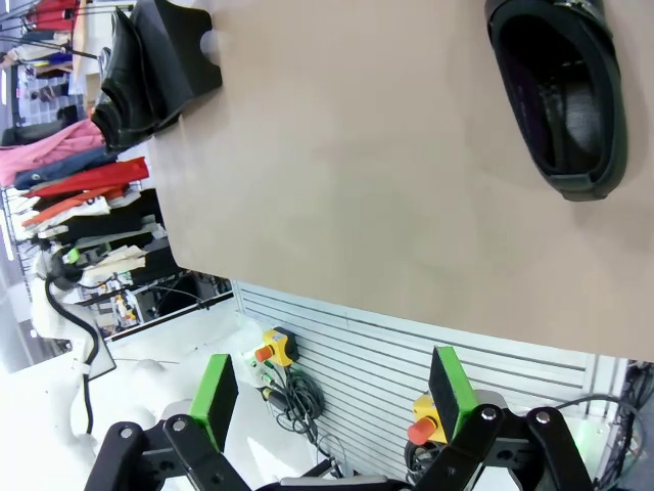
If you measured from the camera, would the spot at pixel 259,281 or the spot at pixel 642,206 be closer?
The spot at pixel 642,206 is the nearer one.
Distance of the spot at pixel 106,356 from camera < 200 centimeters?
Yes.
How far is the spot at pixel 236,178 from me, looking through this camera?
64.9 centimeters from the camera.
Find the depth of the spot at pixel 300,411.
99.3 centimeters.
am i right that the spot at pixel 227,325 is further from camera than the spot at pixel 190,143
Yes.
